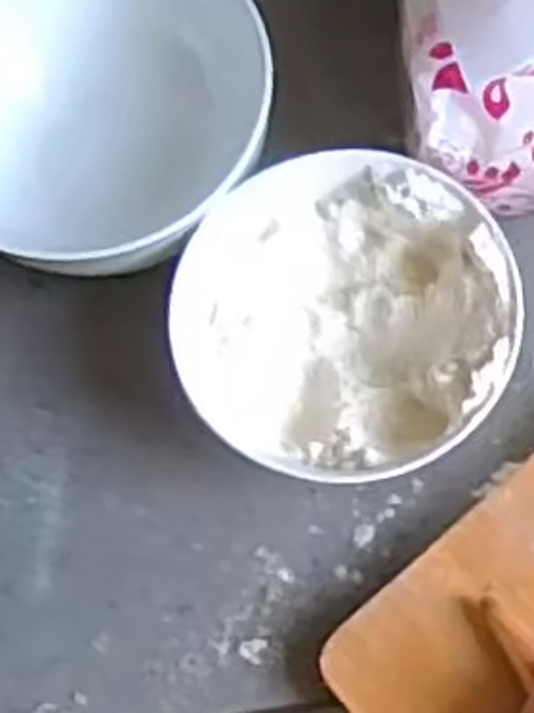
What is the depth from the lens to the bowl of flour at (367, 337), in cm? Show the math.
Edges: (167, 315), (525, 315)
Real span across the line of sight ≈ 12.5 cm
Span in pixels = 525 − 167 = 358 px
Focal length ≈ 1210 px
Depth = focal length × real span ÷ span in pixels = 1210 × 12.5 ÷ 358 = 42.2 cm
